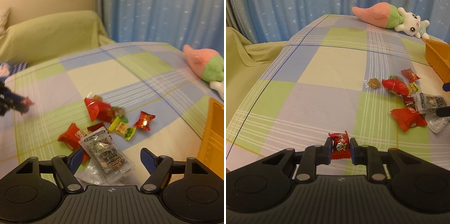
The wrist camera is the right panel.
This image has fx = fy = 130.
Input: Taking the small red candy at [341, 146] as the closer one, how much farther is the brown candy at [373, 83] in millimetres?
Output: 111
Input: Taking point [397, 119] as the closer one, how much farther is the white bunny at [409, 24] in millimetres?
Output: 192
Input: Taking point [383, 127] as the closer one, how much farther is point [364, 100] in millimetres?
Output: 33
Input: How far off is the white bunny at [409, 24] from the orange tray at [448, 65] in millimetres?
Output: 320
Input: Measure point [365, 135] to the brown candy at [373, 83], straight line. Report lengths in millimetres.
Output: 113
